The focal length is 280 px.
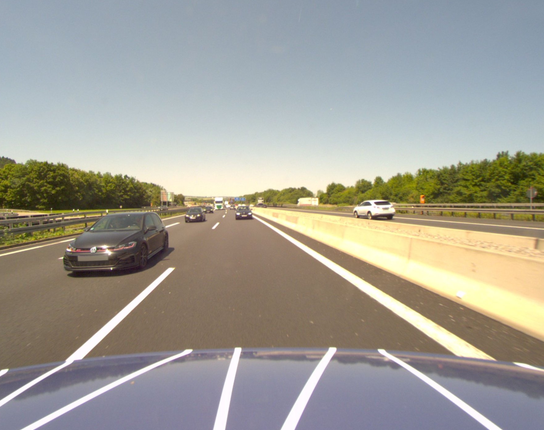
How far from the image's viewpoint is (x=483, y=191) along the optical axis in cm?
6489

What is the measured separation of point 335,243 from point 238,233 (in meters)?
7.23

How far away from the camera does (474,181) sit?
70211mm

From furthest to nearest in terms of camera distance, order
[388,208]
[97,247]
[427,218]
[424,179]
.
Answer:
[424,179] > [427,218] > [388,208] > [97,247]

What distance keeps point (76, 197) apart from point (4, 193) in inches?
699

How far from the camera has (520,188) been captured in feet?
191

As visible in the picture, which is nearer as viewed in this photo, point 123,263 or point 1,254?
point 123,263

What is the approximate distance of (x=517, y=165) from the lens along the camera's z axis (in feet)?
199

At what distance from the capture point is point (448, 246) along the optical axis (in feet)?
23.4

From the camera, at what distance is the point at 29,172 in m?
65.9

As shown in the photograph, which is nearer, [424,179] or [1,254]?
[1,254]

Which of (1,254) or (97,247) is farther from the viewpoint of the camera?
(1,254)

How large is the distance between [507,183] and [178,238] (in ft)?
226

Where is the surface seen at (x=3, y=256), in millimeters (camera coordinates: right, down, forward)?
(-10239, 1594, 9445)

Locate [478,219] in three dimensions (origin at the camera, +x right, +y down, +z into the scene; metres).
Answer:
(14.80, 0.32, 22.60)

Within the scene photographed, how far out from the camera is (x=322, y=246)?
10630 millimetres

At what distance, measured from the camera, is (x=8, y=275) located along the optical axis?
6.58 m

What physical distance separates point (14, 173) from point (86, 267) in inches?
3362

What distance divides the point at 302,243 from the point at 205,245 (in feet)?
13.0

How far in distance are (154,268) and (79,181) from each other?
268ft

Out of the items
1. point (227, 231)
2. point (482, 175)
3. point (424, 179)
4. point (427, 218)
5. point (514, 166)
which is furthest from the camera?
point (424, 179)

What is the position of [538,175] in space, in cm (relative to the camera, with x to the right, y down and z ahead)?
(4636, -710, 5590)

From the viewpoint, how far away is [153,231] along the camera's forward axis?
7433mm
